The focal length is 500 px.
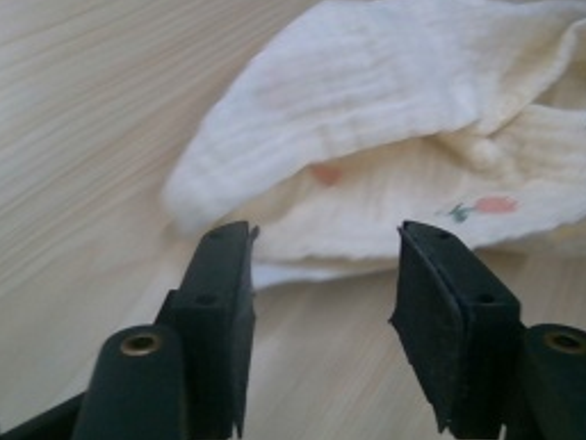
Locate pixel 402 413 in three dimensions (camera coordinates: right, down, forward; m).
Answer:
(0.035, 0.063, 0.160)

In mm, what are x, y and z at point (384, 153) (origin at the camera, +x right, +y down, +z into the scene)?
(40, -29, 221)

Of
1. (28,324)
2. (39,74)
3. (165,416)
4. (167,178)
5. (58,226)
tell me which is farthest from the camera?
(39,74)

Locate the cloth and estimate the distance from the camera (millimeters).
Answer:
[432,128], 214 millimeters

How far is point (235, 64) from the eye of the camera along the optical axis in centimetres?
25.0

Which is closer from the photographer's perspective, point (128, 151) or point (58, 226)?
point (58, 226)

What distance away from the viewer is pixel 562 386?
6.2 centimetres

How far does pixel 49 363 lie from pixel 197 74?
0.496ft

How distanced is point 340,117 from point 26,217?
12.5cm

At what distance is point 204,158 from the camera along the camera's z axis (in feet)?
0.58

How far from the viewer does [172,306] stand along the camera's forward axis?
0.251 ft

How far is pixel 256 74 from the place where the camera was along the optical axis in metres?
0.19

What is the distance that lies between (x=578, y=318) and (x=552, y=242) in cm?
3.4

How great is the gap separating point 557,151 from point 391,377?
125mm

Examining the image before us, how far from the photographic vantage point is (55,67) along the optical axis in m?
0.22

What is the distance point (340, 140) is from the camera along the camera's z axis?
0.20 metres

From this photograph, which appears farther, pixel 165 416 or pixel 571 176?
pixel 571 176

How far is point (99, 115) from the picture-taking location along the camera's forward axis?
0.692 ft
